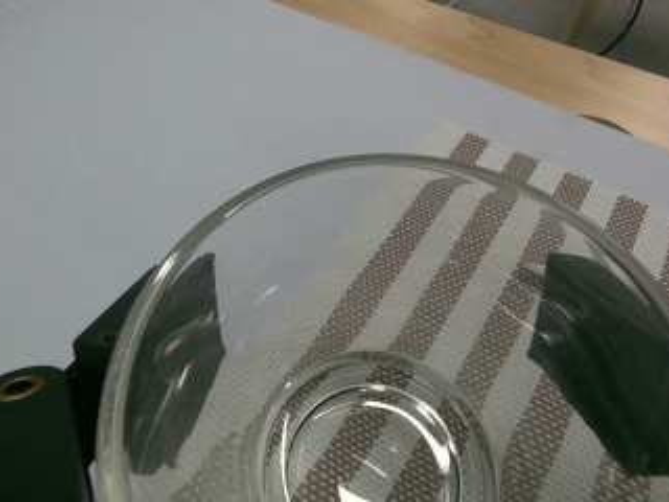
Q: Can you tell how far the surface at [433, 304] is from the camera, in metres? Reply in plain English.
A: The distance between the lens and the surface at [433, 304] is 0.152 metres.
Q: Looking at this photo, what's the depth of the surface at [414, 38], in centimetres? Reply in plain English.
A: The estimated depth of the surface at [414, 38] from the camera is 29.0 centimetres.
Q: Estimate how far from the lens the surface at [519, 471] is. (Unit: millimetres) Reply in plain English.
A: From where the picture was taken, the surface at [519, 471] is about 107 millimetres away.
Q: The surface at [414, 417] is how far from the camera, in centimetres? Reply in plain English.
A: Along the camera's viewing axis, the surface at [414, 417] is 12.1 centimetres out.
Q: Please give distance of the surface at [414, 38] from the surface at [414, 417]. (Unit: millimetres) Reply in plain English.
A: The straight-line distance between the surface at [414, 38] and the surface at [414, 417] is 249 millimetres.
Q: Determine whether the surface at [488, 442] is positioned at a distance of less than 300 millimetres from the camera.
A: Yes.
